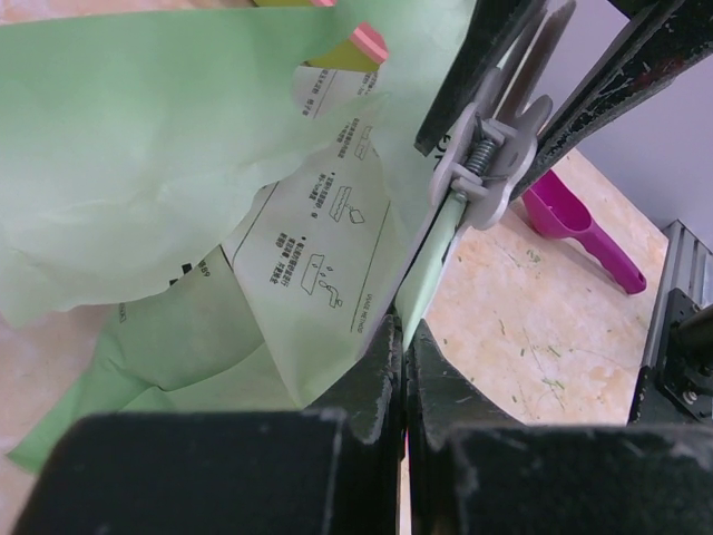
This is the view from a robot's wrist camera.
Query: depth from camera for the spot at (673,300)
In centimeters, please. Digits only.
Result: 55.5
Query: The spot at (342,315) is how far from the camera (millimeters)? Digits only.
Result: 189
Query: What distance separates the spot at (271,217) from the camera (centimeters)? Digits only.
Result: 18.8
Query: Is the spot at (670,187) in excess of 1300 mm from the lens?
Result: no
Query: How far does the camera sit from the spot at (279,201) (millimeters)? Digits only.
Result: 190
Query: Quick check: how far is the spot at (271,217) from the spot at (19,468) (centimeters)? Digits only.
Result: 15.3
